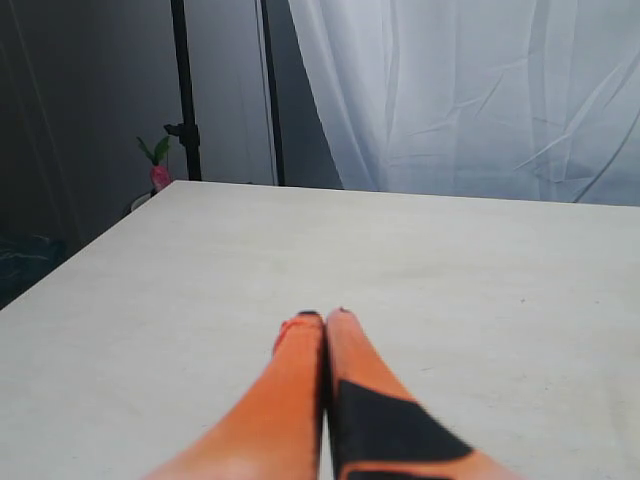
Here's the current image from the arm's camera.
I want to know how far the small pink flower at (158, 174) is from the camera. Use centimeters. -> 94.5 centimeters
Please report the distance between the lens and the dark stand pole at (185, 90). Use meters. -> 0.750 meters
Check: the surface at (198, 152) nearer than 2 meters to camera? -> yes
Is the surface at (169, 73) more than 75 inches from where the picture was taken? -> no
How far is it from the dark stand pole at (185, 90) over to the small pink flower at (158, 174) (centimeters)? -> 24.7 centimeters
